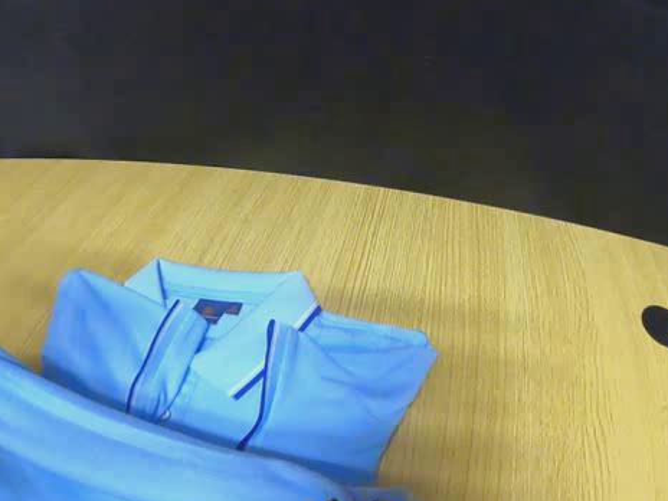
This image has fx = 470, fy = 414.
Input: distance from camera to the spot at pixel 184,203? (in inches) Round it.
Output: The spot at pixel 184,203 sits about 18 in away.
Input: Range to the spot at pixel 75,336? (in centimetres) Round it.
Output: About 30 cm.
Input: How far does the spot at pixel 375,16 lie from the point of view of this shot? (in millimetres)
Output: About 331 mm from the camera.
